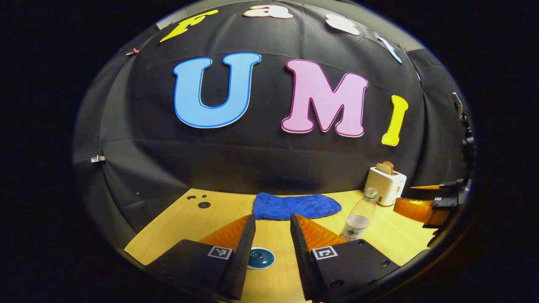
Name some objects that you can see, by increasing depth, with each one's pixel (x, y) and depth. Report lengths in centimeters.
- clear plastic bottle: [359, 218]; 20.7 cm
- blue letter: [189, 108]; 38.8 cm
- pink letter: [311, 84]; 39.4 cm
- blue towel: [266, 206]; 49.0 cm

